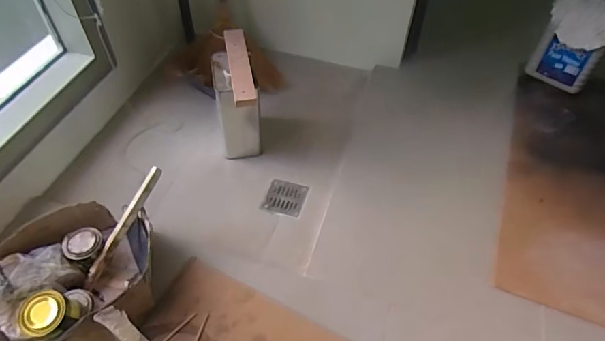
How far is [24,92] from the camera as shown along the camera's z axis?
97.6 centimetres

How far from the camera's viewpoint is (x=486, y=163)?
3.573 ft

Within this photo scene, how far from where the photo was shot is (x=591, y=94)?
132.7cm

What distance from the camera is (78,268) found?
2.772 feet

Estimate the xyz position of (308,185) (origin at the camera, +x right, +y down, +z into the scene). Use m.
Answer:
(0.015, 0.039, 1.115)

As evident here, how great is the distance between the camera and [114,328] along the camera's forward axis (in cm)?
28.5

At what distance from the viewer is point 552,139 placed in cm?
115.4

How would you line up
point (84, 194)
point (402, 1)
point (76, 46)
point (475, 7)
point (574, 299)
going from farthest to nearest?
1. point (475, 7)
2. point (402, 1)
3. point (76, 46)
4. point (84, 194)
5. point (574, 299)

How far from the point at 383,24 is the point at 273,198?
2.232 feet

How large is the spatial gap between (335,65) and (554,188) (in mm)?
790

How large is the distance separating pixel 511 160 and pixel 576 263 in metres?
0.30

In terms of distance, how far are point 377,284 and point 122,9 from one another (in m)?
1.02

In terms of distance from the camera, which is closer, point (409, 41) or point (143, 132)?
point (143, 132)

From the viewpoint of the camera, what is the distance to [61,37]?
1134 millimetres

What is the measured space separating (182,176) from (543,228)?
887mm

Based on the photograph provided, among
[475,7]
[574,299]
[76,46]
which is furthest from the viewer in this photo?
[475,7]

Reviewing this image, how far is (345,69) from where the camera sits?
1.45 m

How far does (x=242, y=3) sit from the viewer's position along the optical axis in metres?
1.40

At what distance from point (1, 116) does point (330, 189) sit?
0.77 meters

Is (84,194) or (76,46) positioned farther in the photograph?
(76,46)

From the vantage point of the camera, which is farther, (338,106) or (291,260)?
(338,106)

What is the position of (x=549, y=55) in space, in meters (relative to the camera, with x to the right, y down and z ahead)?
(0.750, -0.349, 1.278)

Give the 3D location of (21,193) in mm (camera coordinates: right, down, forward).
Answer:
(-652, 53, 976)
